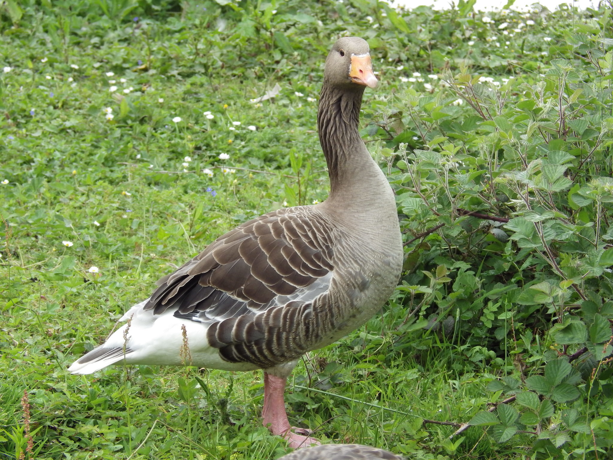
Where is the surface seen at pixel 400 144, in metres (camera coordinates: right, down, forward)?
(0.58, -0.52, 8.10)

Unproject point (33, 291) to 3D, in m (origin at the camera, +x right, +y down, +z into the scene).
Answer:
(-1.97, 0.44, 9.55)

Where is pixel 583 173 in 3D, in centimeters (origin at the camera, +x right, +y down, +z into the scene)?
(171, -35, 818)

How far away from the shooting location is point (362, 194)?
24.6 ft

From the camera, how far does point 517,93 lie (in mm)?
14797

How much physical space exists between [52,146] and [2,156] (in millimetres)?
604

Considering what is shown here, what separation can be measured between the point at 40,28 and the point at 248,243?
35.5 feet

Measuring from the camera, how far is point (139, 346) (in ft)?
23.0

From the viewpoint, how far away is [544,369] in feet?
21.8

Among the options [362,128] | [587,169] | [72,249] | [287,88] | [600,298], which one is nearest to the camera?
[600,298]

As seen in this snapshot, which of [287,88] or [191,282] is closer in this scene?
[191,282]

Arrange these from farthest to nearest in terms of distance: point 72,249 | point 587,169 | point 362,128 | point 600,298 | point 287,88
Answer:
1. point 287,88
2. point 362,128
3. point 72,249
4. point 587,169
5. point 600,298

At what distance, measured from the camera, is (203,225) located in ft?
37.6

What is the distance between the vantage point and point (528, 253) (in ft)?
27.2

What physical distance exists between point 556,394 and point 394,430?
1035 mm

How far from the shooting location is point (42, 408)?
23.0ft

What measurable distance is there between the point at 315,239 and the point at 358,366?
3.43 ft

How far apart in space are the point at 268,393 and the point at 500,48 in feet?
34.1

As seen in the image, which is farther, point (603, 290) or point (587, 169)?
point (587, 169)

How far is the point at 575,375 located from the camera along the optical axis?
20.8 feet

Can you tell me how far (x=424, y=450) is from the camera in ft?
22.3

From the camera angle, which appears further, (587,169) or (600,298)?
(587,169)

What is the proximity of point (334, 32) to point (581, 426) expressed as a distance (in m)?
11.9
